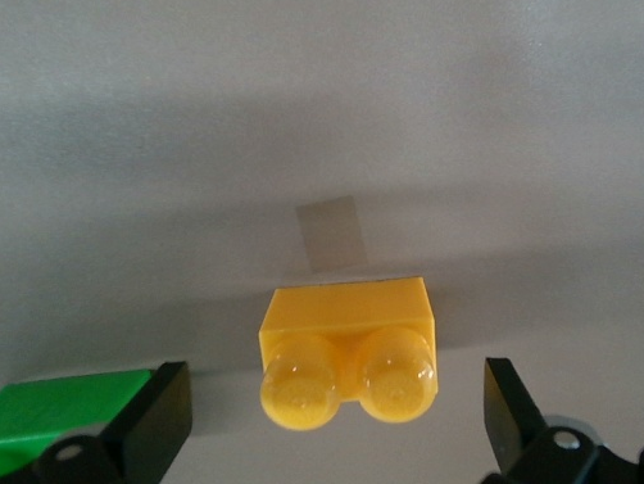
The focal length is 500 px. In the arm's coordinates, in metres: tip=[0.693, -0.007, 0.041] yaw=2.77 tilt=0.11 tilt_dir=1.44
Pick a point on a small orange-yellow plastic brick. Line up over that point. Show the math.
Small orange-yellow plastic brick: pixel (348, 352)
Going straight down, the gripper lands at: (341, 338)
Error right in the picture ≈ 0.002 m
Error up in the picture ≈ -0.005 m
Picture right, in the arm's axes = (cos(yaw), sin(yaw)) = (cos(2.77), sin(2.77)) = (-0.932, 0.363)
Picture up, in the arm's axes = (-sin(yaw), cos(yaw)) = (-0.363, -0.932)
Move = error right × picture right + error up × picture up = 0.002 × (-0.932, 0.363) + (-0.005) × (-0.363, -0.932) = (0.000, 0.005) m
New position = tip + move = (0.693, -0.007) + (0.000, 0.005) = (0.693, -0.002) m
Distance to move = √(0.000² + 0.005²) = 0.005 m
Already lined up (within 0.02 m)? 0.005 < 0.02, so yes
